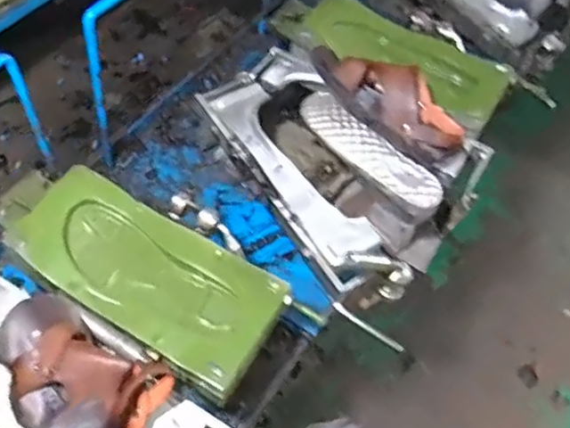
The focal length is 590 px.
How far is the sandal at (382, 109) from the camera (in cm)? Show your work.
Opposite edges: (318, 46), (459, 149)
True size ≈ 27.2 cm
Size in pixels = sqrt((459 - 318)^2 + (149 - 46)^2) = 175 px
Depth = focal length * true size / size in pixels = 590 * 27.2 / 175 = 91.7 cm
